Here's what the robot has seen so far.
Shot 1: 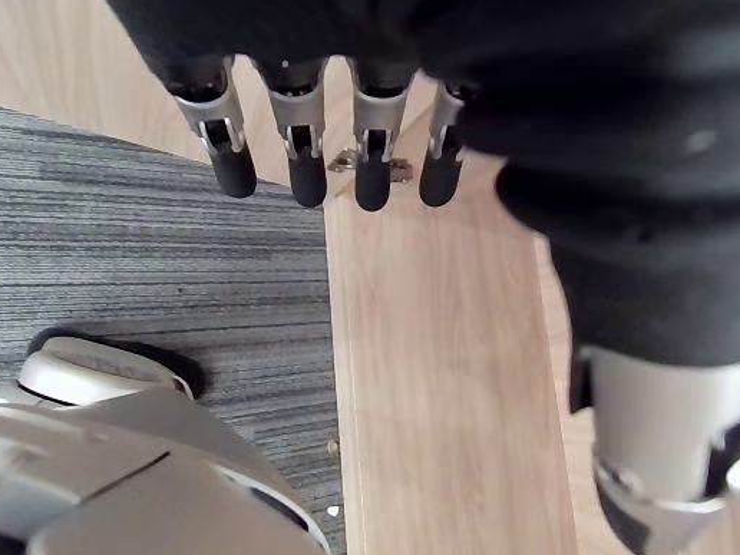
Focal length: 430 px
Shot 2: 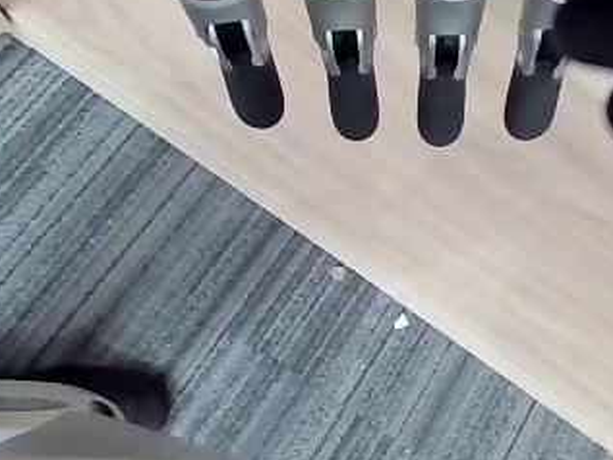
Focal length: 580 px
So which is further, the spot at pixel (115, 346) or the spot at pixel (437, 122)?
the spot at pixel (115, 346)
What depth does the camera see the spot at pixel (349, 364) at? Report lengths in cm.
58.3 cm
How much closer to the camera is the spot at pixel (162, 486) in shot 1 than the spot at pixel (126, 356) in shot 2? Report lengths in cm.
44.1 cm
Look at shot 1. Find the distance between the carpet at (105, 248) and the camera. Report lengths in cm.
52.8 cm
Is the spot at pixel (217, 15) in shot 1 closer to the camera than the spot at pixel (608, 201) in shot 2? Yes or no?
yes
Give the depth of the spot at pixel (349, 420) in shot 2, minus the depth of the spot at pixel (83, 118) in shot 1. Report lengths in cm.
10.8 cm
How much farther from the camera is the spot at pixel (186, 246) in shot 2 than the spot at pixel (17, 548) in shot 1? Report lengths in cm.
49.1 cm
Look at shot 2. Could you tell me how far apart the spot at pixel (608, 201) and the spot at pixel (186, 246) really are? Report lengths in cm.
42.8 cm
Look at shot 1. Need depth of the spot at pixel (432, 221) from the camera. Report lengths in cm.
65.5 cm
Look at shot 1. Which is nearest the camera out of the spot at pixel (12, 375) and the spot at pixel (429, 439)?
the spot at pixel (12, 375)
